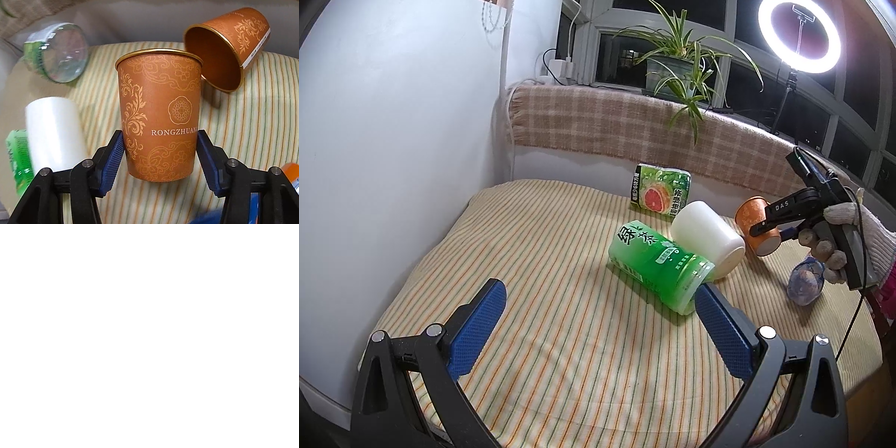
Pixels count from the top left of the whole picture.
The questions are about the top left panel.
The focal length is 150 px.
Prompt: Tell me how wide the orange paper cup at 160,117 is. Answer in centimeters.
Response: 5 cm

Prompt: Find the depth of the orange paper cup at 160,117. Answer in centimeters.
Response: 9 cm

